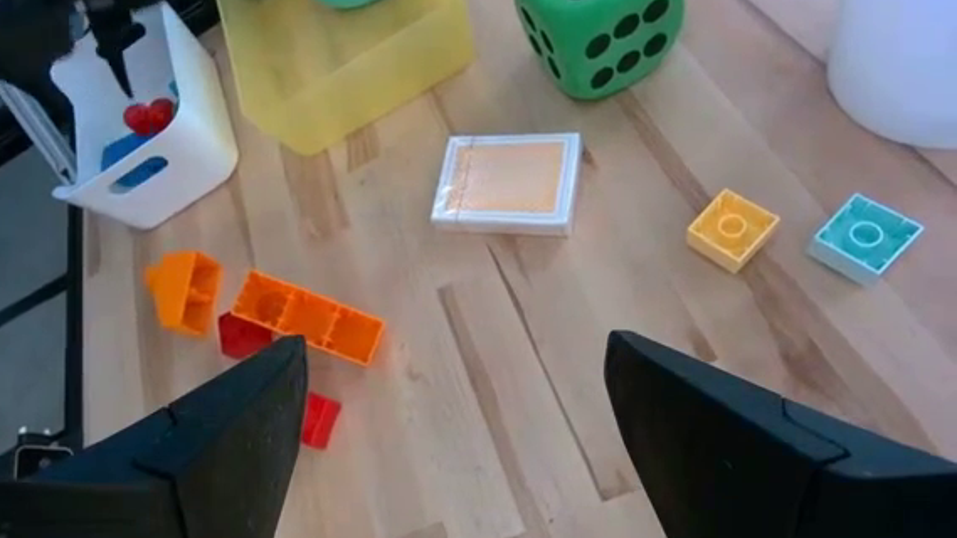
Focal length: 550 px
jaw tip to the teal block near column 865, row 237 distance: 11 inches.
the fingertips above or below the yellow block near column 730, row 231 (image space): Below.
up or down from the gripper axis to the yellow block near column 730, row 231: Down.
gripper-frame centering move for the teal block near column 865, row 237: Right by 8 inches, then down by 1 inch.
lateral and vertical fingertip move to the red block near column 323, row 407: Left by 3 inches, then down by 6 inches.
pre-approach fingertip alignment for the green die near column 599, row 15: Right by 4 inches, then up by 3 inches.
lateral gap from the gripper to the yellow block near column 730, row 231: Right by 6 inches.
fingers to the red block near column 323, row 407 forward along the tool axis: 8 inches.
